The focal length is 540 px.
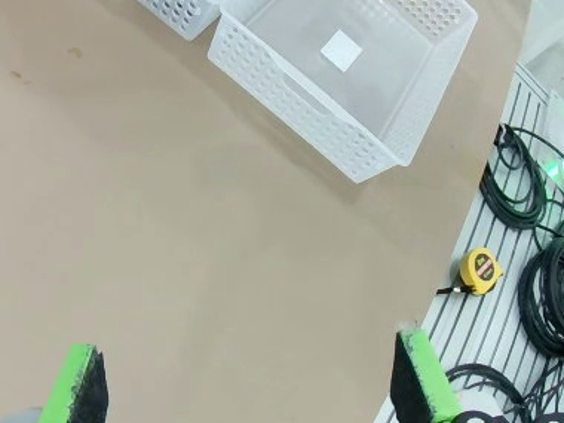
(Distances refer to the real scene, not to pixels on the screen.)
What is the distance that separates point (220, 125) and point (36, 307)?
22.6 centimetres

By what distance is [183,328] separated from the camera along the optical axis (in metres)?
0.403

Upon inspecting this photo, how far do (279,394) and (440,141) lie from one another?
1.112ft

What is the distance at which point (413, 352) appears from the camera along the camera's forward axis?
134 millimetres

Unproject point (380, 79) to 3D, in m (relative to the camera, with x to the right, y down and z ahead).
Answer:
(0.112, -0.145, 0.581)

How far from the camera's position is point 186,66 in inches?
18.93

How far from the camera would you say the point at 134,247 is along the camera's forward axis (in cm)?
40.6

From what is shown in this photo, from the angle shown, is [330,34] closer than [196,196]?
No

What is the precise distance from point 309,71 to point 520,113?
1.886 feet

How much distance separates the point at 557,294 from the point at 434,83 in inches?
17.45

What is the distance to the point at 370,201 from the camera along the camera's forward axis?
52.1 centimetres

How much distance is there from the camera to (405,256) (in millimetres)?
521

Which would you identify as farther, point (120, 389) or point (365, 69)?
point (365, 69)

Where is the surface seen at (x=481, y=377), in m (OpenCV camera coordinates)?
(0.282, 0.232, 0.694)

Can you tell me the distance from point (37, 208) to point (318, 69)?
1.032 ft

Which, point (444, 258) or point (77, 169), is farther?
point (444, 258)

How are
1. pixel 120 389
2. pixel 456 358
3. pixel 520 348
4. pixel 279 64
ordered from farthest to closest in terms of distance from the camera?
pixel 520 348 → pixel 456 358 → pixel 279 64 → pixel 120 389

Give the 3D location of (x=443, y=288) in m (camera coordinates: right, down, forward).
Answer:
(0.221, 0.106, 0.708)

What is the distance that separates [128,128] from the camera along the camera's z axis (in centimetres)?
43.5

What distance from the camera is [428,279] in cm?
52.3

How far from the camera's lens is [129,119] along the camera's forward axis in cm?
43.8

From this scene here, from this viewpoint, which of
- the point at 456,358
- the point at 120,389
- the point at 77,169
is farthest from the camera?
the point at 456,358

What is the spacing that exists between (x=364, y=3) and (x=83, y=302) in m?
0.472
